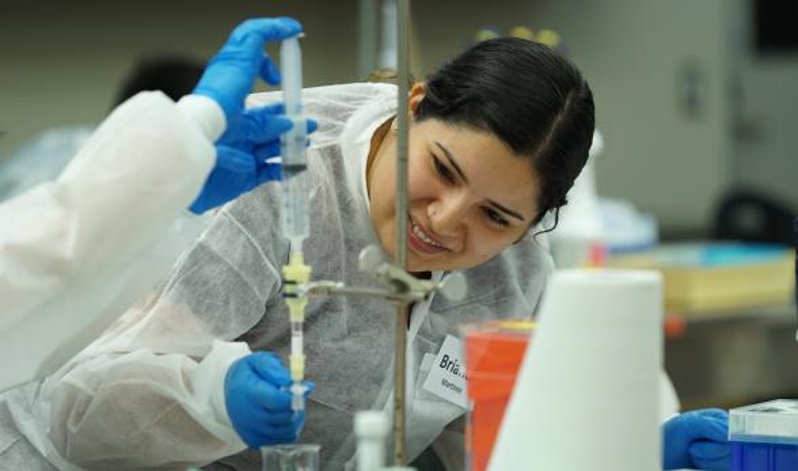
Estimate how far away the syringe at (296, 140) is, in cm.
222.6
